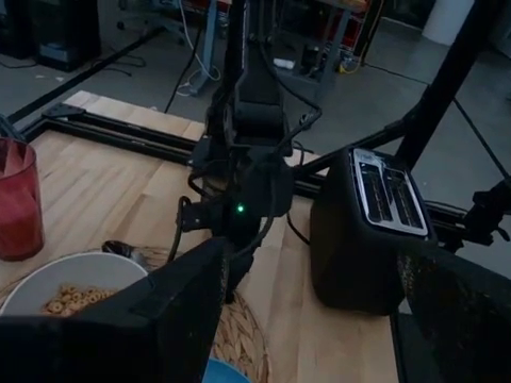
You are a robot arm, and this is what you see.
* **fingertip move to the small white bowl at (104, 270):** left: 24.6 cm, down: 18.6 cm, forward: 28.2 cm
